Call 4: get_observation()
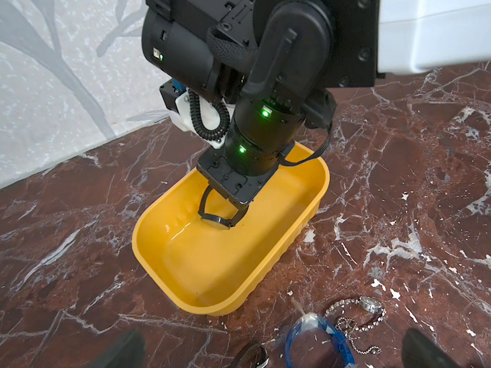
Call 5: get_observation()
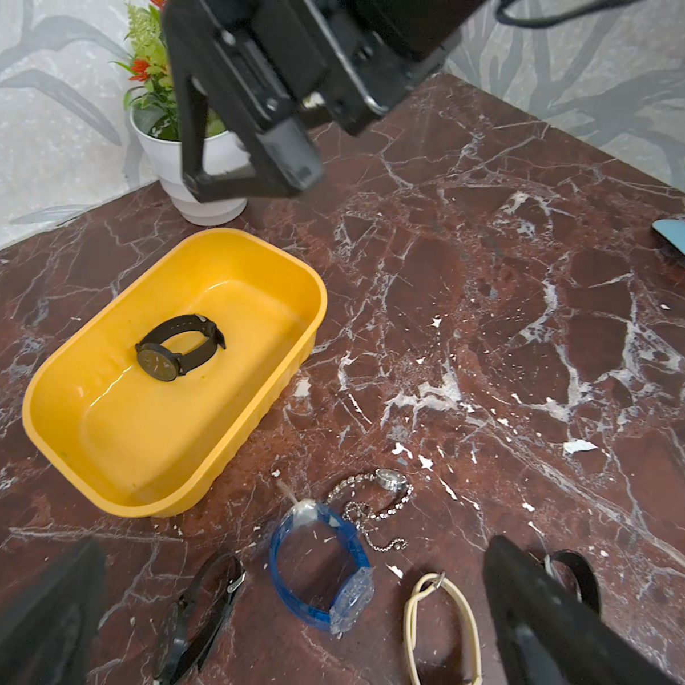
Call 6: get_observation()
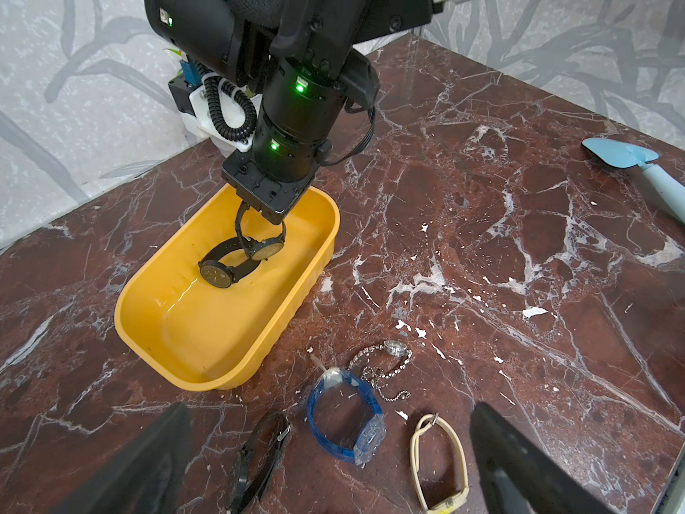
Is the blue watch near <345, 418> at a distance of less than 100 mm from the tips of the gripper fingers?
No.
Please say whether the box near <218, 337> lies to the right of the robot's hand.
No.
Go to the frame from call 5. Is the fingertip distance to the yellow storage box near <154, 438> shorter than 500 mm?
Yes.
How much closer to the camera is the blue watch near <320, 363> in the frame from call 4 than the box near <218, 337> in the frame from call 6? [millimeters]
49 mm.
